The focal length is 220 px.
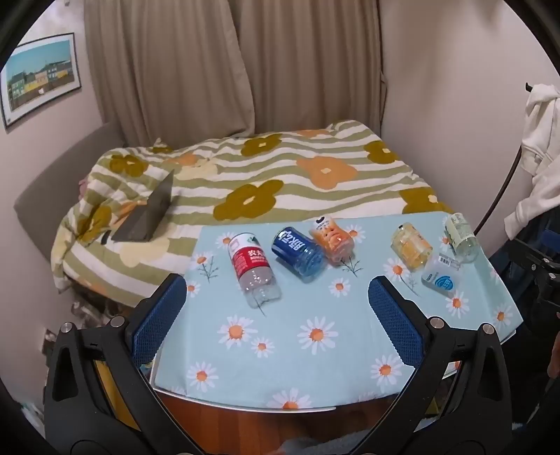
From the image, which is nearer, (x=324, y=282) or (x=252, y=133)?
(x=324, y=282)

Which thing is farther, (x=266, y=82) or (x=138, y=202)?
(x=266, y=82)

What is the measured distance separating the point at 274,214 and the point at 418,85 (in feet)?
3.593

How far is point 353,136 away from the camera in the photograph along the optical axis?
1.283m

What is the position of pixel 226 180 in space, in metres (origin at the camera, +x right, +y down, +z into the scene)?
(-0.264, -0.173, 1.061)

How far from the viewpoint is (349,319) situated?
32.2 centimetres

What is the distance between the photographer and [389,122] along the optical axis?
1.320m

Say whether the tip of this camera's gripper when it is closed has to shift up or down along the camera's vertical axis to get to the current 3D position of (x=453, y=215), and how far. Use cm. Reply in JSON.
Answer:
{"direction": "up", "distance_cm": 3.1}

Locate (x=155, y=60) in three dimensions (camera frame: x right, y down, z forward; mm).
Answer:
(-894, -1116, 1078)

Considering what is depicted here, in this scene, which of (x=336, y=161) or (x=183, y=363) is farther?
(x=336, y=161)

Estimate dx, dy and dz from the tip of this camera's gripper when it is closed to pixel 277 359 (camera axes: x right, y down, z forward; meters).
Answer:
(-0.003, 0.192, 0.150)

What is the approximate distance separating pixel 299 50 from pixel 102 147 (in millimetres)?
1615

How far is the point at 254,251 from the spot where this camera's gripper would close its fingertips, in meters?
0.258

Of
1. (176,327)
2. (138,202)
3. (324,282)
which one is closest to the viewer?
(176,327)

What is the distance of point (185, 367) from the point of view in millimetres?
265

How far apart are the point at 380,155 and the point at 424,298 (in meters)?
0.942

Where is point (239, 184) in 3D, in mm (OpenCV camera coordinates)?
(-189, -142, 1015)

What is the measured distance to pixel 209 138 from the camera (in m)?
1.523

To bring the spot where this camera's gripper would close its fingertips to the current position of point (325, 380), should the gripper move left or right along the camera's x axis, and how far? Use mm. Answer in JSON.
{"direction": "right", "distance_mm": 70}

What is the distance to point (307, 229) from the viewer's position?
49.2 cm

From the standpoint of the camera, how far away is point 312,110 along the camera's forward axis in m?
1.494

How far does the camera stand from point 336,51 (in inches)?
46.72

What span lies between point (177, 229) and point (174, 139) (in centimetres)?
110.4

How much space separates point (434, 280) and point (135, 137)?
199.0cm

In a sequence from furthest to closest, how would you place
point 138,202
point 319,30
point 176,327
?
point 319,30
point 138,202
point 176,327

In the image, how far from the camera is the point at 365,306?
33.4 centimetres

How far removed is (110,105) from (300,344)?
6.419 ft
